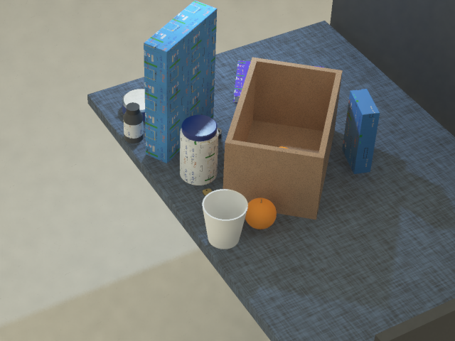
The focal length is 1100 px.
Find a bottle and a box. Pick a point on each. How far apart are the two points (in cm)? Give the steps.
Bottle: pixel (133, 123), depth ≈ 241.6 cm
Box: pixel (360, 131), depth ≈ 232.0 cm
Difference in the image plane ≈ 48.8 cm
Depth difference = 241.6 − 232.0 = 9.6 cm
Distance = √(difference in the image plane² + depth difference²) = √(48.8² + 9.6²) = 49.7 cm
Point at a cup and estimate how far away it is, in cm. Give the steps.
Location: (224, 217)
Opposite edges: (213, 246), (229, 190)
Apparent size = √((229 − 213)² + (246 − 190)²) = 58 px
Actual size ≈ 11.7 cm
Distance from the camera = focal length × actual size ÷ apparent size = 1100 × 11.7 ÷ 58 = 221.9 cm
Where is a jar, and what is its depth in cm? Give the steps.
Location: (198, 150)
Opposite edges: (199, 115), (199, 185)
Apparent size = 185 − 115 = 70 px
Actual size ≈ 15.1 cm
Distance from the camera = focal length × actual size ÷ apparent size = 1100 × 15.1 ÷ 70 = 237.3 cm
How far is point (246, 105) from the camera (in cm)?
235.5
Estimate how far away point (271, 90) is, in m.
2.459
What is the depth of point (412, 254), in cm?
222.5
